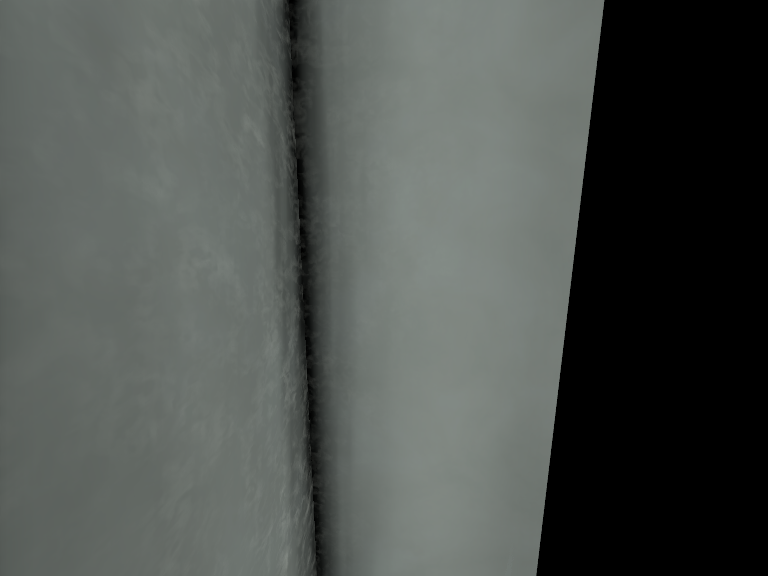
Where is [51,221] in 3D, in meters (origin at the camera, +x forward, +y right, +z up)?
(0.266, -0.321, 0.064)

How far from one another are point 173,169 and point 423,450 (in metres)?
0.91

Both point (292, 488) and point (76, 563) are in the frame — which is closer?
point (76, 563)

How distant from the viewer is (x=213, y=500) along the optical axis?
19.05 inches

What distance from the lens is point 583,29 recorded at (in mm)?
606

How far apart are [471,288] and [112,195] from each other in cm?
69.7

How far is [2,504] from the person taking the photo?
0.24 meters

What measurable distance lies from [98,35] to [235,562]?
2.808 ft

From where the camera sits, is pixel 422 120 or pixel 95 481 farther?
pixel 422 120

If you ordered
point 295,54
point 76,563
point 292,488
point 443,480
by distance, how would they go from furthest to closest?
1. point 443,480
2. point 292,488
3. point 295,54
4. point 76,563

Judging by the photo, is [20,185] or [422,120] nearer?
[20,185]

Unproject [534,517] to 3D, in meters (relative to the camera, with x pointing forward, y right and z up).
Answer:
(0.821, 0.449, -0.684)

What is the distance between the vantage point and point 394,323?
2.580 ft

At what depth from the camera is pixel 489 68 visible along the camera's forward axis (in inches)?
25.41

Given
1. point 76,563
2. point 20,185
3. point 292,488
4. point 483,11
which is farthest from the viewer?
point 292,488

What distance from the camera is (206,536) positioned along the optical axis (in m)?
0.47

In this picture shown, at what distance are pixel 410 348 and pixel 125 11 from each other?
783 mm

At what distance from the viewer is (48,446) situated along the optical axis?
26.8cm

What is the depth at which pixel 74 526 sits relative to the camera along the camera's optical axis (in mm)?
290

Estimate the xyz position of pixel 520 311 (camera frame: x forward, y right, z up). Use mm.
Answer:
(727, 360, -62)

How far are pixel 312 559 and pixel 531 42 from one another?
1626 millimetres

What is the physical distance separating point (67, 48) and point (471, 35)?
724 millimetres

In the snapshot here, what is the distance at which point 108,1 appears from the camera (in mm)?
307
